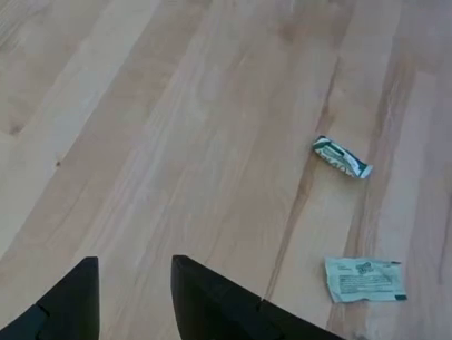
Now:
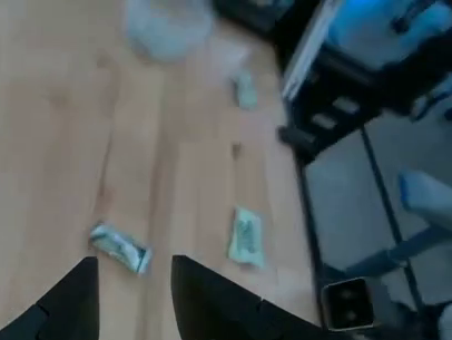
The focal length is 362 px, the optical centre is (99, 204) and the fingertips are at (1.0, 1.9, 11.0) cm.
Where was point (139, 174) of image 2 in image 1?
[366, 99]
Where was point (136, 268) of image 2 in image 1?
[357, 174]
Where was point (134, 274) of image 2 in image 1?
[355, 179]
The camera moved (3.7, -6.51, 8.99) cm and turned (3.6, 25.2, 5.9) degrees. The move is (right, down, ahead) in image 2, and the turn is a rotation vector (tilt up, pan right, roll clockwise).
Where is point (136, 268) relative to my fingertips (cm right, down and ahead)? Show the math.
Match in image 1: (357, 174)
Lens distortion: small
With the camera's turn undone = (357, 174) rotated by (-3.6, -25.2, -5.9) degrees = (162, 186)
Parallax in y = 186 - 268 = -82 px
Pixels from centre = 186 - 204 = -18 px
Depth = (focal length * move down - pixels from centre * move ahead) / parallax = (362 * (-6.51) - (-18) * 8.99) / (-82) = (-2356.62 - (-161.82)) / (-82) = -2194.8 / (-82) = 26.8 cm
Right of the camera = (x - centre x) * depth / focal length = (136 - 99) * 26.8 / 362 = 2.7 cm
Down from the camera = (y - centre y) * depth / focal length = (268 - 204) * 26.8 / 362 = 4.7 cm
Offset = (right, down, depth) - fingertips = (2.7, 4.7, 26.8) - (1.0, 1.9, 11.0) = (1.7, 2.8, 15.8) cm
Would closing now pinch that exact spot? no
